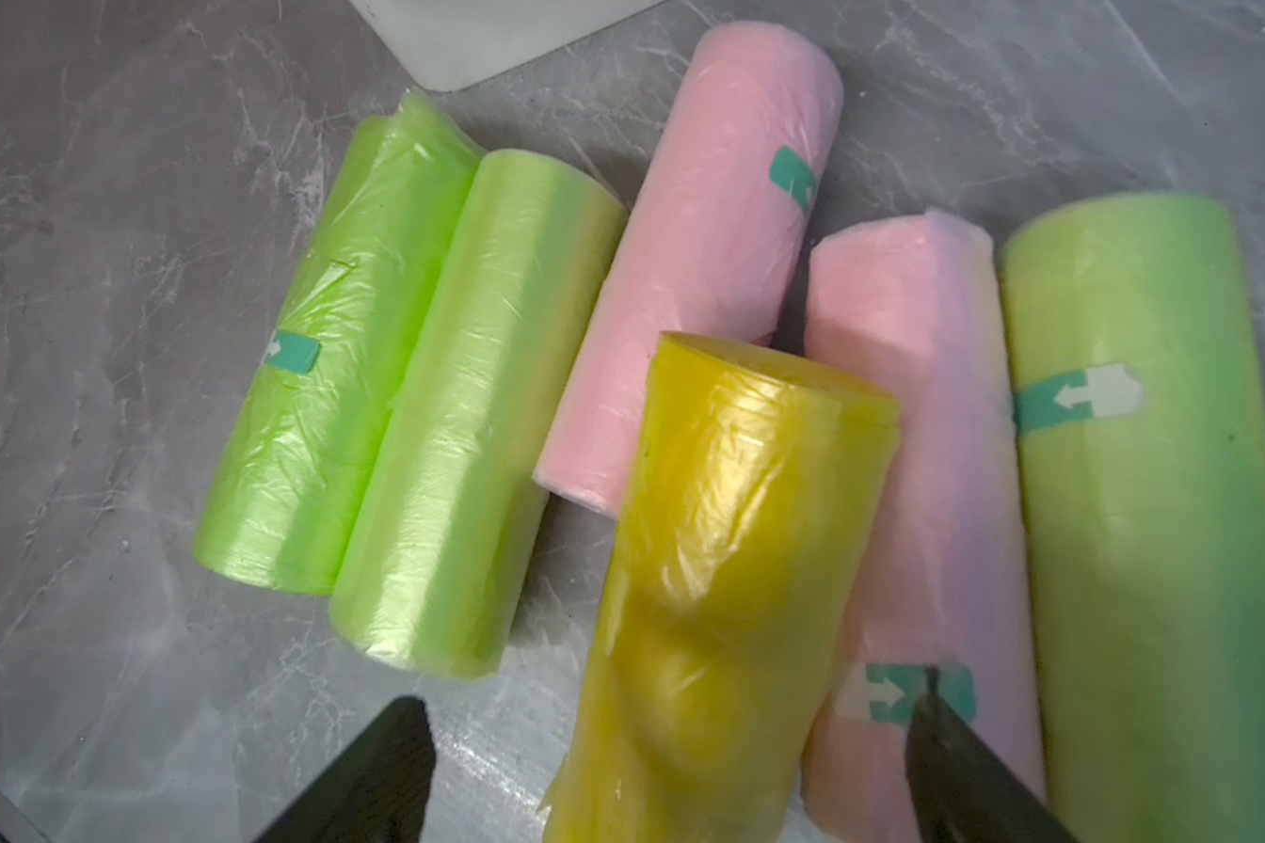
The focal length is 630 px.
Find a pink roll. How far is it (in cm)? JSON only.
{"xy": [710, 248], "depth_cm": 16.1}
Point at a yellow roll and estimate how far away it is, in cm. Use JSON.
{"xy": [766, 448], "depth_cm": 10.8}
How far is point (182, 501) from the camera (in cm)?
23.4
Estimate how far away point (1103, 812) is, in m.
0.122
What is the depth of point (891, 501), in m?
0.135
